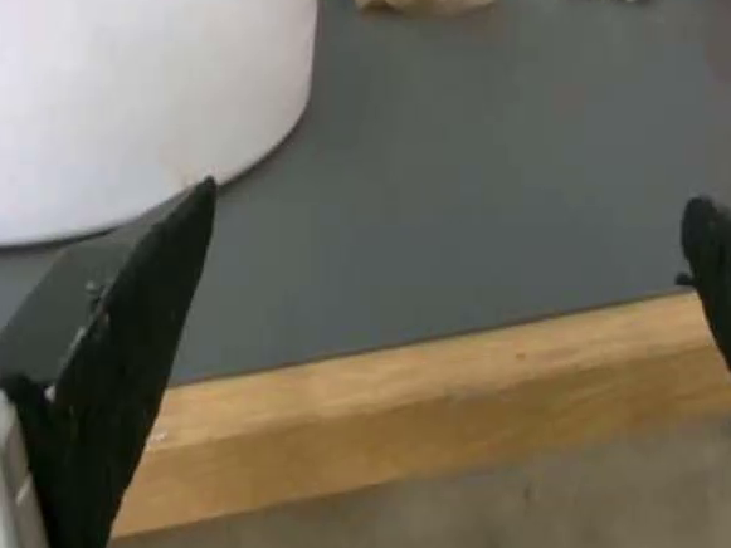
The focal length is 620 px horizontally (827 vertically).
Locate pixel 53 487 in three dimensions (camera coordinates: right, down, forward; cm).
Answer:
(-4.0, 2.0, 8.1)

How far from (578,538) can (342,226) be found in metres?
0.992

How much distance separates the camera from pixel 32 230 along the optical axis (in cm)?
20.3

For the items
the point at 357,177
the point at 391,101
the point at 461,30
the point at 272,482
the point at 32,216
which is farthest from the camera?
the point at 461,30

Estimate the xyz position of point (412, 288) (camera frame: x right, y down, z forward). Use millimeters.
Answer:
(14, 3, 190)

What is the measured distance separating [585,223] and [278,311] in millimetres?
108

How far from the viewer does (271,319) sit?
0.183 m

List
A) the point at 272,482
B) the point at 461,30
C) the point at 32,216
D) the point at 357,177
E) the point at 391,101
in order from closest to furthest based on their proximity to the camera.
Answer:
1. the point at 272,482
2. the point at 32,216
3. the point at 357,177
4. the point at 391,101
5. the point at 461,30

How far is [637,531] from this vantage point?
3.502 ft

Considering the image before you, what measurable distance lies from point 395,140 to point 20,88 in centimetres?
13.9

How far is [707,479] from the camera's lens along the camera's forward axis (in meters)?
1.122

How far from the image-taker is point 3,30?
165 mm

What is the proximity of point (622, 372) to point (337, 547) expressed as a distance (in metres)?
0.974

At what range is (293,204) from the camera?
226 millimetres

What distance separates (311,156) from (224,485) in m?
0.118

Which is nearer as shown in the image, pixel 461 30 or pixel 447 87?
pixel 447 87

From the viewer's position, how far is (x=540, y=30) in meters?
0.349

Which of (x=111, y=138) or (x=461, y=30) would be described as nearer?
(x=111, y=138)

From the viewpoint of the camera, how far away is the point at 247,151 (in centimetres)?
22.8

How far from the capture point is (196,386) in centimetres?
16.6

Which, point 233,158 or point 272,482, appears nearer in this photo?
point 272,482

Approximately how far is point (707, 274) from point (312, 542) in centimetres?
104.1

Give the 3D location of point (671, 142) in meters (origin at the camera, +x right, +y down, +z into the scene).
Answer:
(0.130, -0.042, 0.250)
